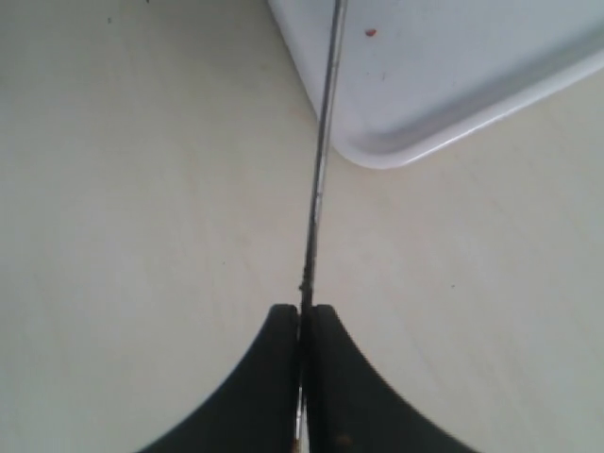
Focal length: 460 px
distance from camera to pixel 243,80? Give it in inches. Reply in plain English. Pixel 243,80 has a depth from the camera of 10.2 inches.
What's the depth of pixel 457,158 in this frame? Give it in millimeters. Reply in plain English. The camera sees pixel 457,158 at a depth of 205 millimeters.
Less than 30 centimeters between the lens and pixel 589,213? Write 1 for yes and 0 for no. 1
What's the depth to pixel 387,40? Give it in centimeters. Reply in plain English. The z-distance from the camera to pixel 387,40 is 22.9 centimeters.
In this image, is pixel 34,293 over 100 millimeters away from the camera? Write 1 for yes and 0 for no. 1
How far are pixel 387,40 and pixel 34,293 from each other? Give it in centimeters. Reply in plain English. The distance of pixel 387,40 from pixel 34,293 is about 25.2 centimeters.
